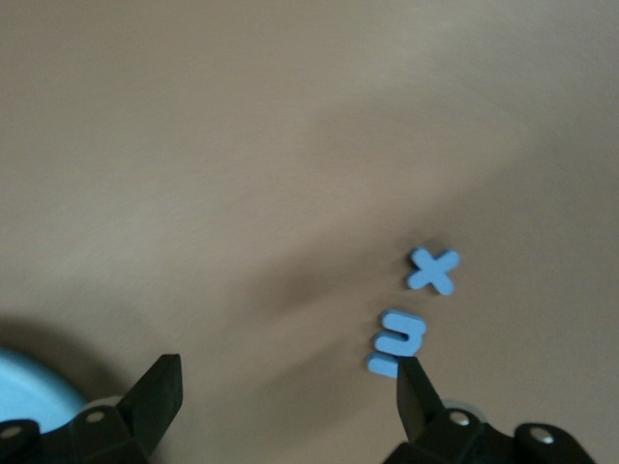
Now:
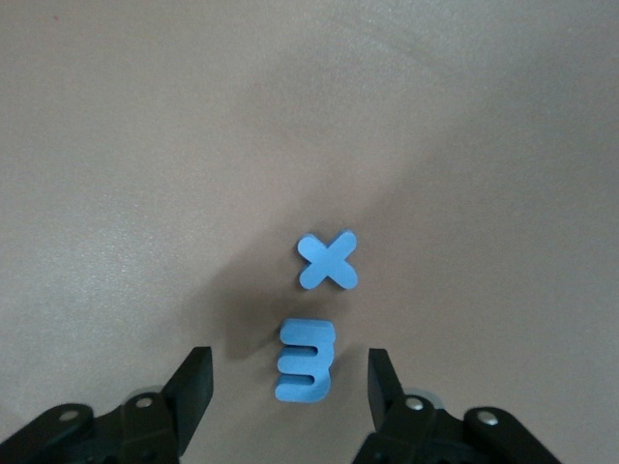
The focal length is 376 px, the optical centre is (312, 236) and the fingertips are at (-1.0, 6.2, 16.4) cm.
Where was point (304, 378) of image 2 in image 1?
[393, 357]
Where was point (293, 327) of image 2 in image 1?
[393, 316]
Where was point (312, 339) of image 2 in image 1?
[407, 328]
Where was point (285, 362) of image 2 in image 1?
[382, 341]
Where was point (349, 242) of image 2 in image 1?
[453, 259]
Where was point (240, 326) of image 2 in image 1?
[349, 307]
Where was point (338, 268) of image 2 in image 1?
[439, 277]
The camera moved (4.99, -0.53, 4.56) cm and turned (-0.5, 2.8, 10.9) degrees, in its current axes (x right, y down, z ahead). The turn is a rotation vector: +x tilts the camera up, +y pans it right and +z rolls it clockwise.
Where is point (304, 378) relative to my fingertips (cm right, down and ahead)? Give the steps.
Same point in image 1: (393, 357)
Lens distortion: small
Without the rotation = (393, 357) rotated by (0.5, -2.8, -10.9) degrees = (395, 337)
Parallax in x = 395 - 304 = 91 px
Pixels from centre = 395 - 312 = 83 px
Depth = (focal length * move right - pixels from centre * move ahead) / parallax = (376 * 4.99 - 83 * 4.56) / 91 = (1876.24 - 378.48) / 91 = 1497.76 / 91 = 16.5 cm
Right of the camera = (x - centre x) * depth / focal length = (304 - 312) * 16.5 / 376 = -0.4 cm
Down from the camera = (y - centre y) * depth / focal length = (378 - 236) * 16.5 / 376 = 6.2 cm
From the fingertips = (right, down, depth) - fingertips = (-0.4, 6.2, 16.5) - (-1.0, 6.2, 16.4) = (0.6, 0.0, 0.1) cm
Would closing now pinch that exact spot? yes
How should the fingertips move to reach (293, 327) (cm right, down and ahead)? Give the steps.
Same point in image 1: (393, 316)
Lens distortion: small
Without the rotation = (393, 316) rotated by (0.5, -2.8, -10.9) degrees = (387, 297)
Parallax in x = 387 - 293 = 94 px
Pixels from centre = 387 - 312 = 75 px
Depth = (focal length * move right - pixels from centre * move ahead) / parallax = (376 * 4.99 - 75 * 4.56) / 94 = (1876.24 - 342) / 94 = 1534.24 / 94 = 16.3 cm
Right of the camera = (x - centre x) * depth / focal length = (293 - 312) * 16.3 / 376 = -0.8 cm
Down from the camera = (y - centre y) * depth / focal length = (327 - 236) * 16.3 / 376 = 3.9 cm
From the fingertips = (right, down, depth) - fingertips = (-0.8, 3.9, 16.3) - (-1.0, 6.2, 16.4) = (0.2, -2.3, -0.1) cm
Would closing now pinch that exact spot? no
